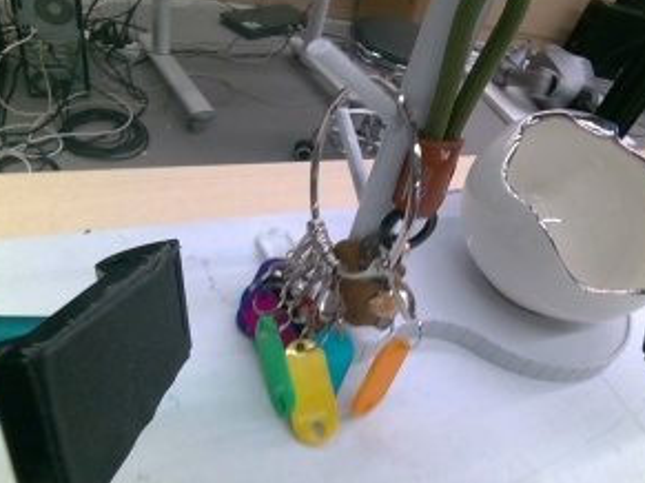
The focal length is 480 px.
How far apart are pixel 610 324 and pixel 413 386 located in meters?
0.154

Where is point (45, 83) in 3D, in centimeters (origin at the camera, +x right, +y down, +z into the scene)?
(-76.0, -43.9, 138.6)

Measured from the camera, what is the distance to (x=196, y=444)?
8.37 inches

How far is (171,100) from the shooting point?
157.6 centimetres

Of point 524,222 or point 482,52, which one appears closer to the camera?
point 482,52

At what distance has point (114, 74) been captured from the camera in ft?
5.169

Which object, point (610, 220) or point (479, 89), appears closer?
point (479, 89)

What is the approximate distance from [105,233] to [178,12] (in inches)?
80.50

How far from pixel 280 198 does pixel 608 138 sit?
0.755ft

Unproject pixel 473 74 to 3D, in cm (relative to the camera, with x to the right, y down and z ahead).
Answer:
(5.2, -5.8, 16.0)

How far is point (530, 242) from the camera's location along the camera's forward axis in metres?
0.243

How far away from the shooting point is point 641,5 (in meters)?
2.847

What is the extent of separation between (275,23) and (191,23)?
1.122ft

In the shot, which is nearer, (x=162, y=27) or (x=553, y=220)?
(x=553, y=220)

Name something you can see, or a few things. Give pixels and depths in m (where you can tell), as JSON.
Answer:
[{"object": "coloured plastic tags", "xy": [311, 386], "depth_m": 0.224}, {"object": "large metal ring", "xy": [362, 180]}, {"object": "brown leather band", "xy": [437, 169]}, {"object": "white egg-shaped bowl", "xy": [575, 218], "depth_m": 0.324}]

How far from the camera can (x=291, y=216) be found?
1.083 ft

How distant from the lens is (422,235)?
0.667 ft

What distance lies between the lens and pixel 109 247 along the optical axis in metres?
0.278
